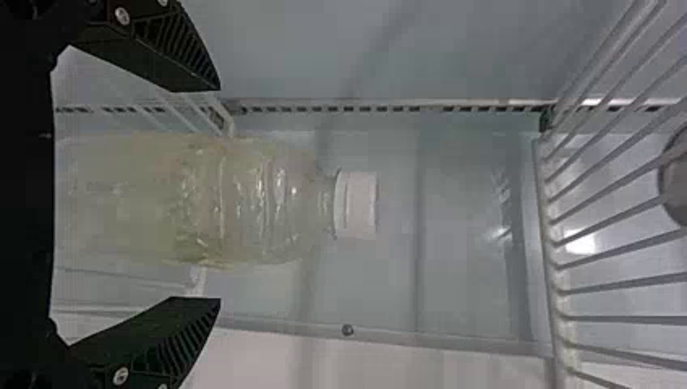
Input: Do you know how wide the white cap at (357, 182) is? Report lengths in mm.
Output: ~17mm
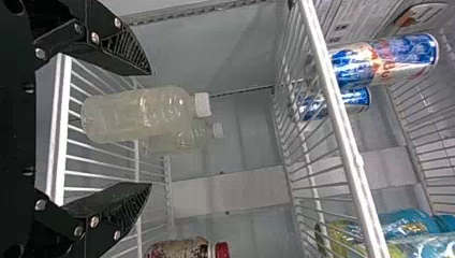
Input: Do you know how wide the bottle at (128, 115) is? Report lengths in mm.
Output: ~57mm
